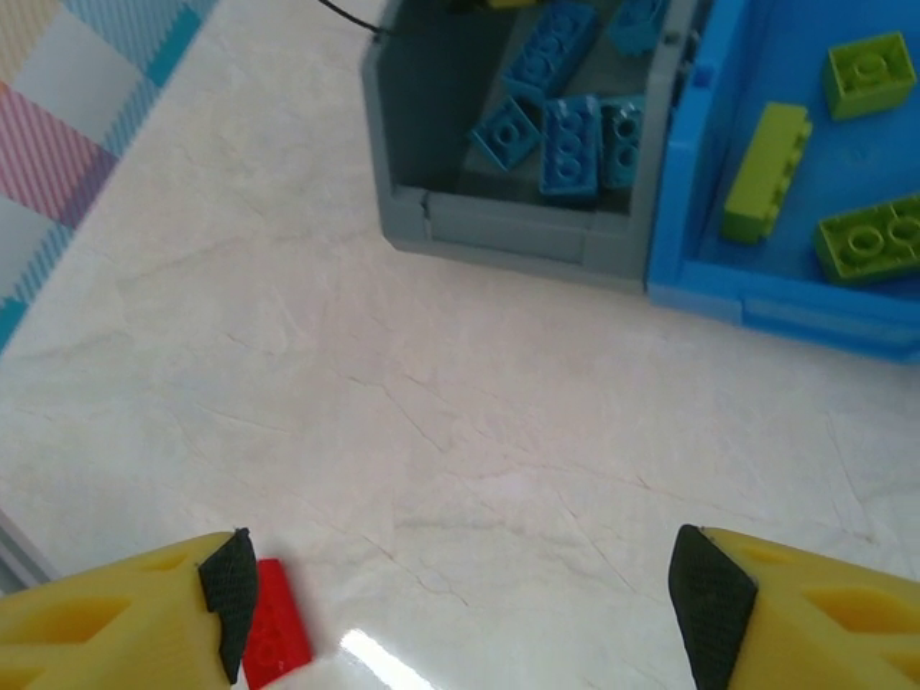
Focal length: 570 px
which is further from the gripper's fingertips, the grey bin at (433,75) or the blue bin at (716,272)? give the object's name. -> The grey bin.
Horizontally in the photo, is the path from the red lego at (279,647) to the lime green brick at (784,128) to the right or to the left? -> Right.
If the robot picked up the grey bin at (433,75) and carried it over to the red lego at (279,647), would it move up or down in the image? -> Down.
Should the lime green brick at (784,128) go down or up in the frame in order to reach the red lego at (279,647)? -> Down.
